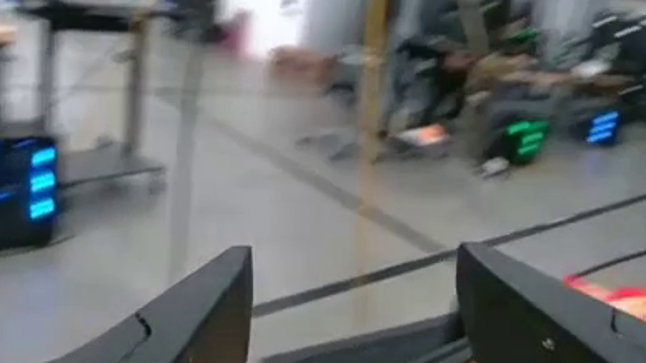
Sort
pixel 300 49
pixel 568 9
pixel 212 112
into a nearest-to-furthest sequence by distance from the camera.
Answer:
1. pixel 212 112
2. pixel 568 9
3. pixel 300 49

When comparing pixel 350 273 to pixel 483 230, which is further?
pixel 483 230

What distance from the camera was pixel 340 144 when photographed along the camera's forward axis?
447.6 centimetres

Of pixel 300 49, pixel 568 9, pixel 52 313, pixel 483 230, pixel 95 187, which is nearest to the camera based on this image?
pixel 52 313

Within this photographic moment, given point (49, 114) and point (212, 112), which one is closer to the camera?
point (49, 114)

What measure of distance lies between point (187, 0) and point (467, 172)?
107.39 inches

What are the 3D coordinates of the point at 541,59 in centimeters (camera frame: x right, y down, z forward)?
(209.0, -117.4, 520.5)

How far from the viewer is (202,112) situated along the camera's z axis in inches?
185.88

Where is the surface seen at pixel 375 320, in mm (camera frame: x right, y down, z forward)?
(209, 561, 2208)

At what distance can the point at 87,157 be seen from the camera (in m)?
2.944

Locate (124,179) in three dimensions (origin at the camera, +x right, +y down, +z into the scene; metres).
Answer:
(-1.140, -0.015, 3.037)

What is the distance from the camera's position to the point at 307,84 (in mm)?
6559

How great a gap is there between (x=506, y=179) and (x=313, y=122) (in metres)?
1.786

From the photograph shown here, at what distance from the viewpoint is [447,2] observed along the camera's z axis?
438.3 cm

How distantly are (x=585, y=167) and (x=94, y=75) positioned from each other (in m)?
4.422

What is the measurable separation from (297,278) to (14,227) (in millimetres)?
1195

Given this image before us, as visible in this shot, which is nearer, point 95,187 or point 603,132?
point 95,187

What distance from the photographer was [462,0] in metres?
4.408

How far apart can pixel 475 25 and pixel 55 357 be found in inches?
155.71

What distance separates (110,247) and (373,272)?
1.203 m

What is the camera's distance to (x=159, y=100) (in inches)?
182.80

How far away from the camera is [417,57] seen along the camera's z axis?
4.476 m

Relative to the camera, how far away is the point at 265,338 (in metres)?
1.957
